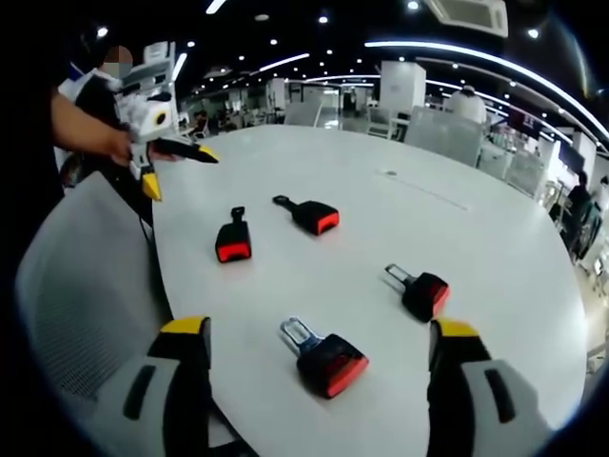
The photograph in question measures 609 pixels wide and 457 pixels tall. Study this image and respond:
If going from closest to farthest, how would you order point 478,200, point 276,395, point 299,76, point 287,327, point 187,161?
point 276,395 < point 287,327 < point 478,200 < point 187,161 < point 299,76

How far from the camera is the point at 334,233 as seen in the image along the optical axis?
319 millimetres

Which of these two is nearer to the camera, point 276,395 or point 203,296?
point 276,395

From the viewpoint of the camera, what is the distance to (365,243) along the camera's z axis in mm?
300

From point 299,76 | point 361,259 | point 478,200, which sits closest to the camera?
point 361,259

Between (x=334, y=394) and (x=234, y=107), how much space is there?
279.10 inches

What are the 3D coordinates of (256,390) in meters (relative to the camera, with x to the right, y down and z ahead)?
(-0.050, 0.142, 0.136)

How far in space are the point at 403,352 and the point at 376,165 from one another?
57.9 cm

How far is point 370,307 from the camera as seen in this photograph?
0.210 meters

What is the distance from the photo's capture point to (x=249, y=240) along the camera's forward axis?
0.934 feet

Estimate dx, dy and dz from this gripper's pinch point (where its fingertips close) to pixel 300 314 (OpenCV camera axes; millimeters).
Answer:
(-16, 26, 80)

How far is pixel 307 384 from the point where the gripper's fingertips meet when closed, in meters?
0.076

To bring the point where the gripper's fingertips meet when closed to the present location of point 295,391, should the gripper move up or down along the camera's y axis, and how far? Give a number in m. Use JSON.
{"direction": "down", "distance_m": 0.078}

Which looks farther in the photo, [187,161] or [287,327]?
[187,161]

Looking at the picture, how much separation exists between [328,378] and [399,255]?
204 mm

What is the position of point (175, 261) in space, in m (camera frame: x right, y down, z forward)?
(-0.217, 0.045, 0.267)

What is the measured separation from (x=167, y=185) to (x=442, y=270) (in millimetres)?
776

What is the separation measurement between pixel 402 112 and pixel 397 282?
487.2 centimetres

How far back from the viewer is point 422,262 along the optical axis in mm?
262

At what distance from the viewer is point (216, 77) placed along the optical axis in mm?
4421

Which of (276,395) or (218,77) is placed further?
(218,77)

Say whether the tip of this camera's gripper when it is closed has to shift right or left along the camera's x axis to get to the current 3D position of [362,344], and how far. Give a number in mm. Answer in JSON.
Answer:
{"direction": "right", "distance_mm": 46}

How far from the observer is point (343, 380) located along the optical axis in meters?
0.128

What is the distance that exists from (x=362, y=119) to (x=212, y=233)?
576.7 centimetres

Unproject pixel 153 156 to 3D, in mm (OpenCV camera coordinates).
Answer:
(-298, -145, 272)

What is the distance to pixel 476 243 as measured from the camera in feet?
0.958

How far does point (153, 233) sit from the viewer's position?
1.100ft
